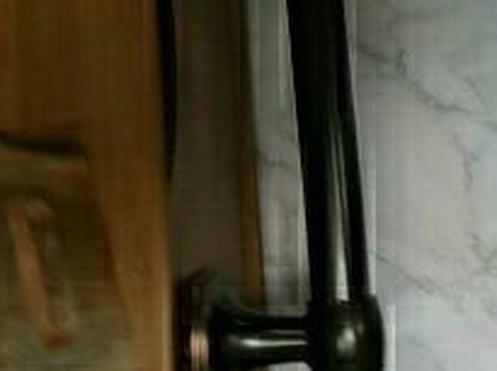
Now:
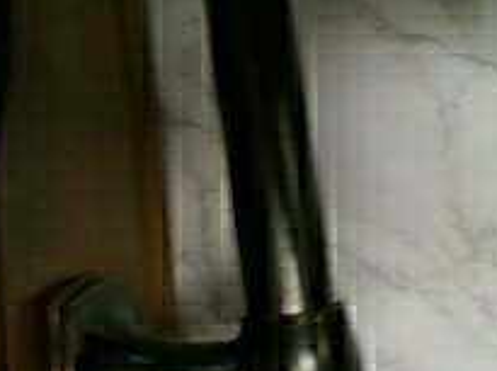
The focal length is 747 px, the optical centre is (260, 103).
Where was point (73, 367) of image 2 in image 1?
[205, 327]
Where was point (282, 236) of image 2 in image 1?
[340, 246]
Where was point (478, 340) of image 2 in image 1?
[486, 332]
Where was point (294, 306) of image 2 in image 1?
[343, 294]
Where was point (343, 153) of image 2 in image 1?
[391, 191]
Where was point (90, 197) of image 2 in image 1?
[215, 217]
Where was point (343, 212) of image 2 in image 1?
[389, 233]
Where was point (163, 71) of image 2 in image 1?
[262, 125]
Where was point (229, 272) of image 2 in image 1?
[305, 273]
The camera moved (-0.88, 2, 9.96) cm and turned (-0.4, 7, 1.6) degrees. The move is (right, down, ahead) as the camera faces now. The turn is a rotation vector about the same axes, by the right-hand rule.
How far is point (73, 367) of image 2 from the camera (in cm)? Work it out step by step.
Match in image 1: (205, 327)
Lens distortion: small
Corrected for the turn = (205, 327) rotated by (0.4, -7, -1.6) degrees = (119, 328)
Shift in x = 119 - 73 = 46 px
Pixels from centre = 119 - 260 = -141 px
Depth = (focal length * move right - pixels from centre * move ahead) / shift = (747 * (-0.88) - (-141) * 9.96) / 46 = (-657.36 - (-1404.36)) / 46 = 747 / 46 = 16.2 cm
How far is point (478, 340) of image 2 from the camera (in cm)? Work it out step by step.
Match in image 1: (486, 332)
Lens distortion: small
Corrected for the turn = (486, 332) rotated by (0.4, -7, -1.6) degrees = (395, 315)
Shift in x = 395 - 478 = -83 px
Pixels from centre = 395 - 260 = 135 px
Depth = (focal length * move right - pixels from centre * move ahead) / shift = (747 * (-0.88) - 135 * 9.96) / (-83) = (-657.36 - 1344.6) / (-83) = -2001.96 / (-83) = 24.1 cm
